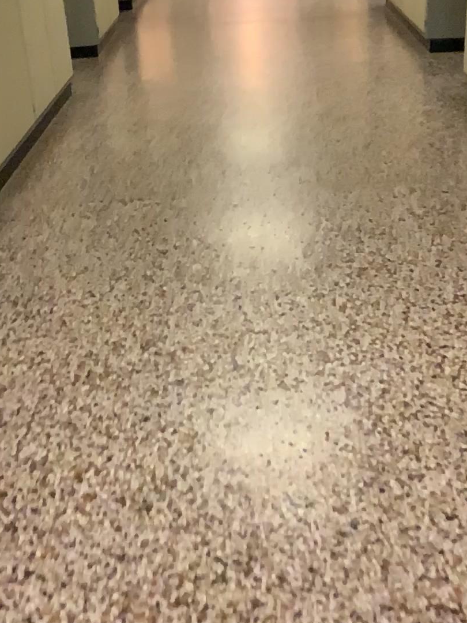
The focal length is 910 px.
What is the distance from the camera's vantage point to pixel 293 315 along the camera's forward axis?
3206mm

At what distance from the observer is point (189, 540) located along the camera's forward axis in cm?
220

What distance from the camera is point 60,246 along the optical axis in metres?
3.90

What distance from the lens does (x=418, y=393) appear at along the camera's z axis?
271 cm

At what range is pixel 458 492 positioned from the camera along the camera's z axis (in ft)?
7.53

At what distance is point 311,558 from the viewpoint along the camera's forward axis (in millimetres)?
2119

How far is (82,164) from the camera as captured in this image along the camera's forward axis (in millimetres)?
4839

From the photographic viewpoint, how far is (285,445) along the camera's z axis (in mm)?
2530

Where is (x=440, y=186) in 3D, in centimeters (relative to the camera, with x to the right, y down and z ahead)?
(97, -59, 426)

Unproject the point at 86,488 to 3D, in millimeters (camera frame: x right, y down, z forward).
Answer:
(-385, 462, 2405)

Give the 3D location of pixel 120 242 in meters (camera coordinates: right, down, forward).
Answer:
(-0.48, -0.30, 3.89)

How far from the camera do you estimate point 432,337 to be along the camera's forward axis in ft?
9.85
